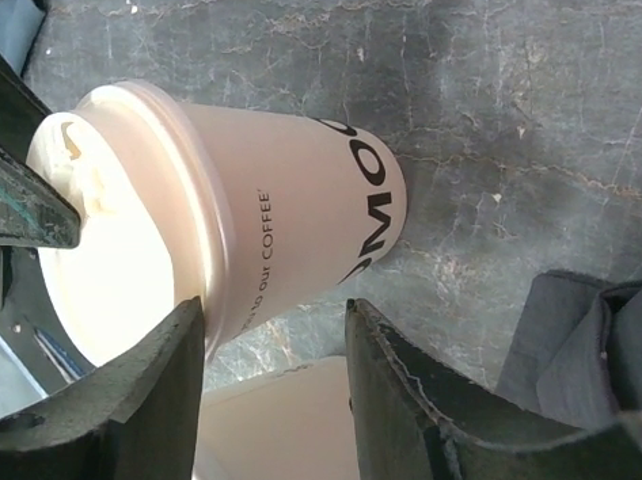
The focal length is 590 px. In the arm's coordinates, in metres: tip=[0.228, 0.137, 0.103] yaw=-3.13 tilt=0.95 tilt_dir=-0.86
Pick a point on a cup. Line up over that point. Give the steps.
Cup: pixel (266, 191)
Spot straight below the gripper: (455, 247)
Gap right in the picture: about -0.014 m
Gap up in the picture: about 0.028 m
Picture right, in the arm's axes = (cos(yaw), sin(yaw)) = (cos(-3.13), sin(-3.13)) = (-1.000, -0.012)
Picture up, in the arm's axes = (-sin(yaw), cos(yaw)) = (0.012, -1.000)
Move = gap right * picture right + gap up * picture up = -0.014 * (-1.000, -0.012) + 0.028 * (0.012, -1.000) = (0.014, -0.028) m
Target = tip + move = (0.228, 0.137) + (0.014, -0.028) = (0.242, 0.109) m
Length of the move = sqrt(0.014^2 + (-0.028)^2) = 0.031 m
Already lined up (within 0.02 m)? 0.031 >= 0.02, so no
